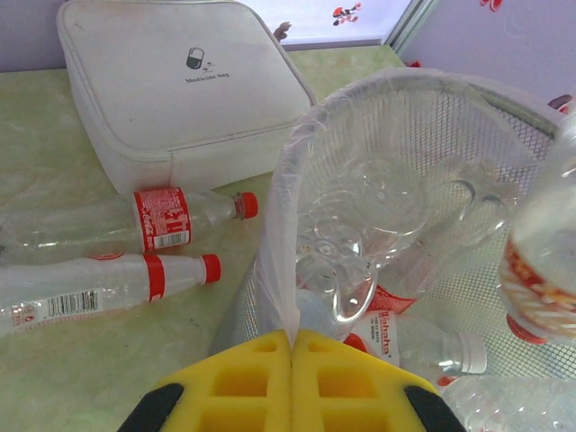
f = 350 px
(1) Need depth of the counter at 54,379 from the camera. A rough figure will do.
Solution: Roughly 12 inches
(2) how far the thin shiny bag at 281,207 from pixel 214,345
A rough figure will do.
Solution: Roughly 11 inches
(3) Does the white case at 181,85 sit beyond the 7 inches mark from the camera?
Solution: Yes
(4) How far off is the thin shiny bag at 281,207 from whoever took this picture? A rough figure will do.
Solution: Roughly 4 inches
